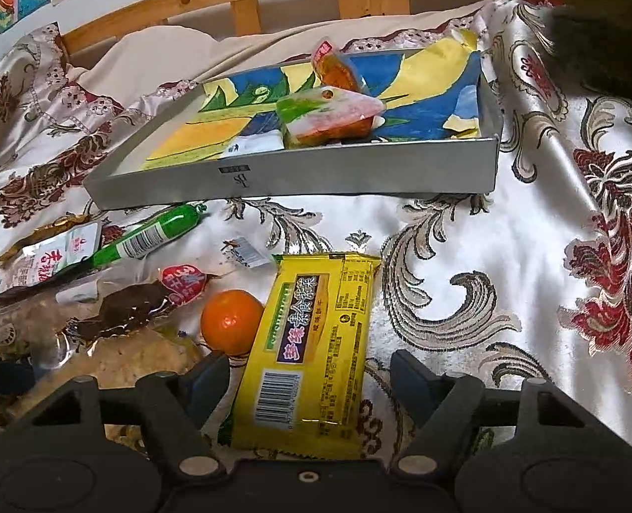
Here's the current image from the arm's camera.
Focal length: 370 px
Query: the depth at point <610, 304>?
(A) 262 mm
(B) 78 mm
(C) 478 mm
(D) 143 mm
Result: D
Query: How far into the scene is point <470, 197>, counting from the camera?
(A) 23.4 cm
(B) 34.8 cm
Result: A
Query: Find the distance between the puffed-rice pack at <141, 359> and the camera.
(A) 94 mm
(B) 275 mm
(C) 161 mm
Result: C
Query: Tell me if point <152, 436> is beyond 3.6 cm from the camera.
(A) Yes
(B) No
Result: A
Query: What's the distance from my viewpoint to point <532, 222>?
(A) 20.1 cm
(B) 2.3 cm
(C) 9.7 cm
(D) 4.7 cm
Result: A
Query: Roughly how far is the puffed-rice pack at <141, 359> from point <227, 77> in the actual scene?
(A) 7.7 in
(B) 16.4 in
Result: B
